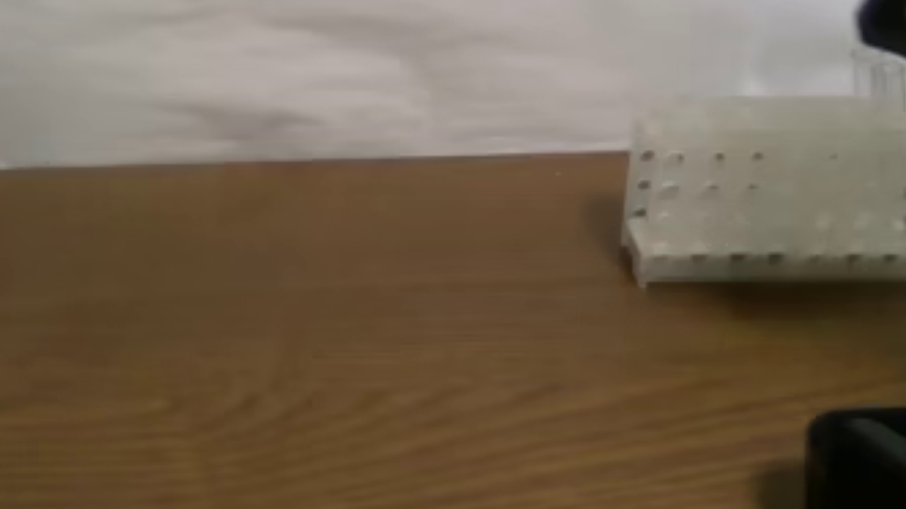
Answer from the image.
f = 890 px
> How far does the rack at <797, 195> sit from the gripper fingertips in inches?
17.7 inches from the fingertips.
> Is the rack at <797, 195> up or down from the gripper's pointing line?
Go down.
